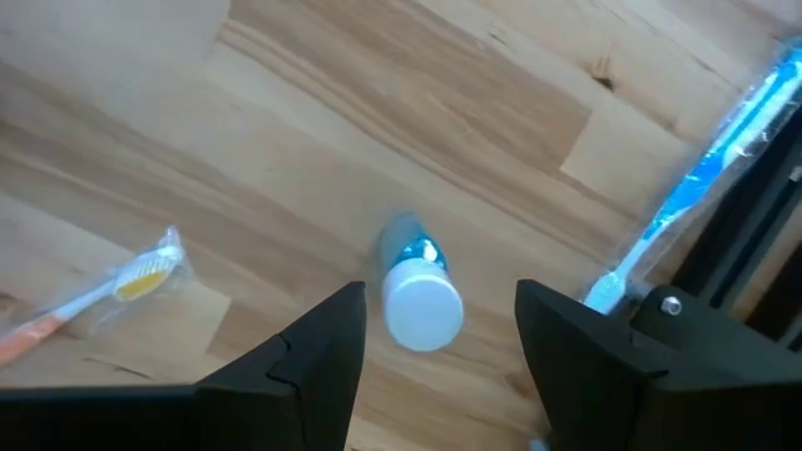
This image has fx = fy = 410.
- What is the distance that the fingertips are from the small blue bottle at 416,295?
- 0.9 cm.
